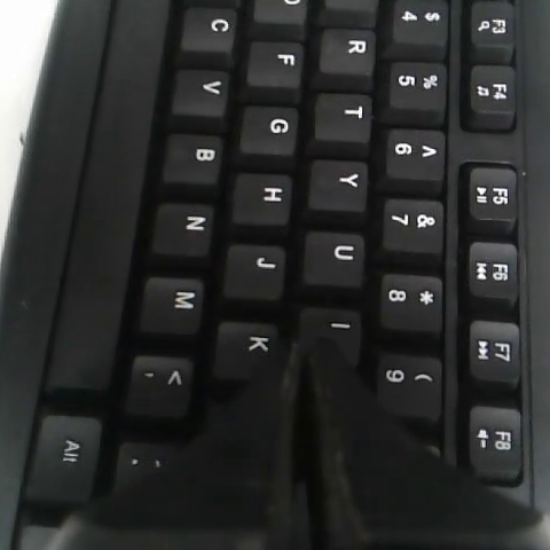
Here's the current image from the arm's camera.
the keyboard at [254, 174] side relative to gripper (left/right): left
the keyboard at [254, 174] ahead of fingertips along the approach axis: 42 mm
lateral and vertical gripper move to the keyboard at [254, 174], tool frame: 12 mm to the left and 41 mm up
